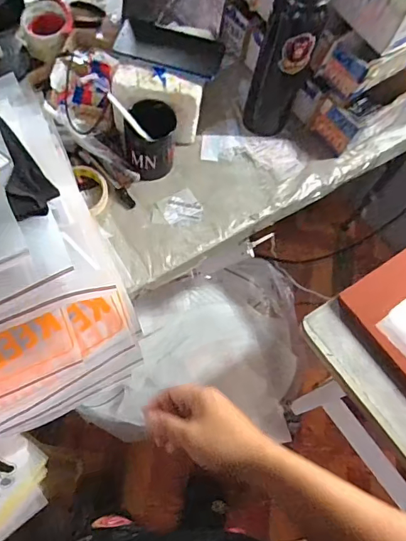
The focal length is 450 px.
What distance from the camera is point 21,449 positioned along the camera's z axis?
0.857m

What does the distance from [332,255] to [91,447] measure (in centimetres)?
108.3

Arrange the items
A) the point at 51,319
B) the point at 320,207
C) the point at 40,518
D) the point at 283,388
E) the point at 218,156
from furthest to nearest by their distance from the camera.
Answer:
the point at 320,207 → the point at 40,518 → the point at 283,388 → the point at 218,156 → the point at 51,319

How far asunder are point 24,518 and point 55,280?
57.2cm

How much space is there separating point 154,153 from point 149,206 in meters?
0.088

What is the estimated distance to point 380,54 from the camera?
0.755m

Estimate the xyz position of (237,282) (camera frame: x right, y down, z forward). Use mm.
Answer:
(77, 32, 1069)

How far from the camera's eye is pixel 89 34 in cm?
86.9

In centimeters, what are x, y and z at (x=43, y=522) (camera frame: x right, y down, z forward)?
(-46.9, 74.4, 121.3)

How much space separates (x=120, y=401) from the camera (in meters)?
0.901

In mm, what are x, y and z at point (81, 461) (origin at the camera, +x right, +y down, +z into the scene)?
(-382, 601, 1323)

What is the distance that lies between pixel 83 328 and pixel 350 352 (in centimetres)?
37.7

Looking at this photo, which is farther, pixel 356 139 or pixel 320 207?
pixel 320 207

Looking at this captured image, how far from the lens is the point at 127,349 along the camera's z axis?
0.742 meters

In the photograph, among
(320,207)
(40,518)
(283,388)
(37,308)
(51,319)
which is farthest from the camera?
(320,207)

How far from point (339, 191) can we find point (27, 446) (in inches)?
50.29

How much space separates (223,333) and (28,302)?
57.6 centimetres

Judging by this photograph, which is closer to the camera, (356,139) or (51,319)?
(51,319)

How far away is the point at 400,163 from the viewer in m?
1.412

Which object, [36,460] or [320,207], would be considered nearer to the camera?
[36,460]

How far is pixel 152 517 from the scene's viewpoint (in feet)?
3.929

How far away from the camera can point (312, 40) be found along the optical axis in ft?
2.350

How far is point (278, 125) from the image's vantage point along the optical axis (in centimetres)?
85.9
